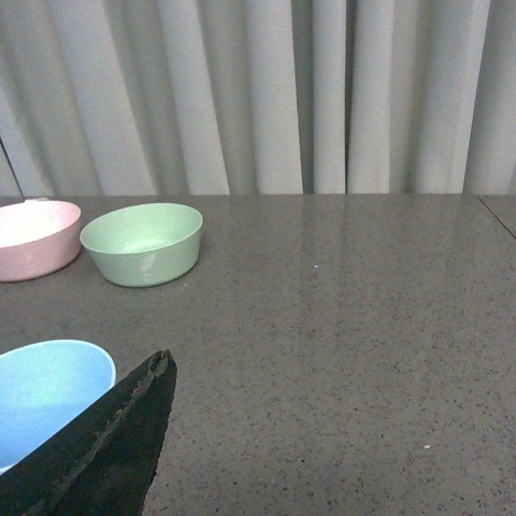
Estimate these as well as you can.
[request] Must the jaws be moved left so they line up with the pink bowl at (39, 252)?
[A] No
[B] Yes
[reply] B
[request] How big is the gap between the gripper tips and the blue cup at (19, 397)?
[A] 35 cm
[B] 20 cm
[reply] B
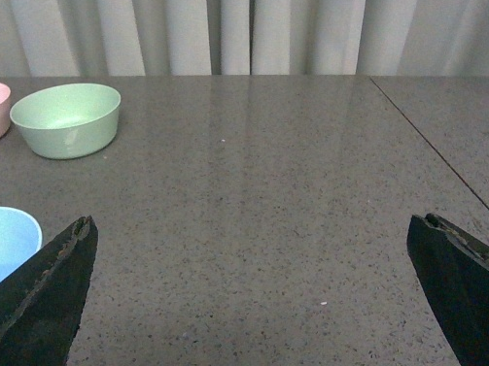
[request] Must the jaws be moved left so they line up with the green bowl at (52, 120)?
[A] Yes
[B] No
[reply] A
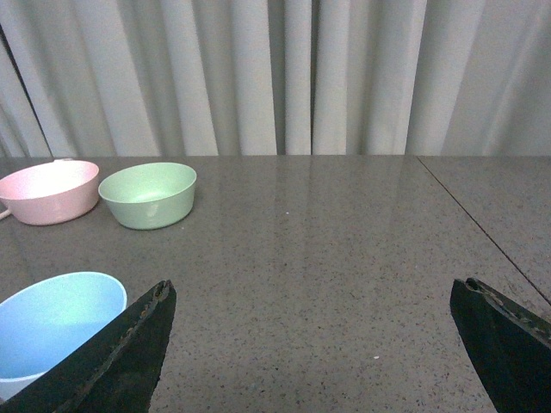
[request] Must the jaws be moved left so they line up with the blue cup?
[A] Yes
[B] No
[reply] A
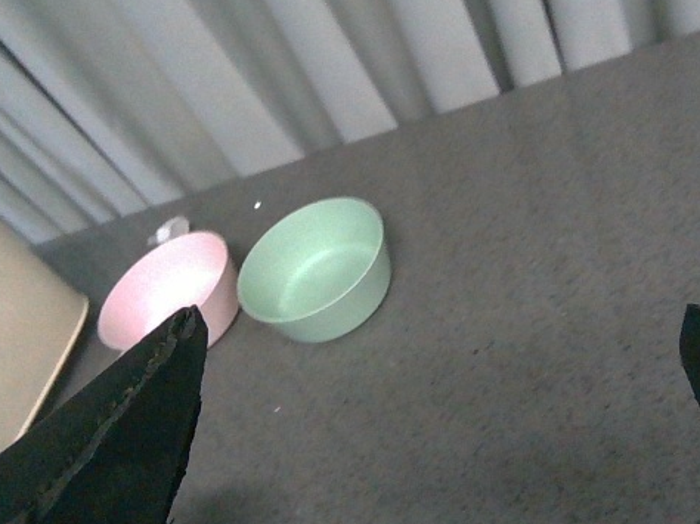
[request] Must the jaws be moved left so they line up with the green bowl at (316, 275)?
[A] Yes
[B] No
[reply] A
